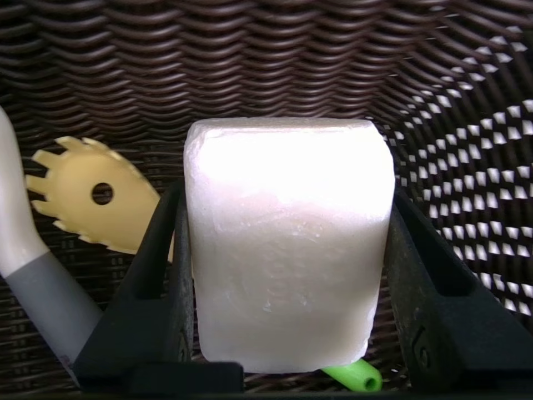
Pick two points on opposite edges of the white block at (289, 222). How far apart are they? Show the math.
Real size ≈ 8.8 cm
Endpoints: (289, 118), (289, 372)
Size in the image = 372 - 118 = 254 px
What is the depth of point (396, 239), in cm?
11.0
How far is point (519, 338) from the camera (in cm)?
7.4
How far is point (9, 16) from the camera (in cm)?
9.9
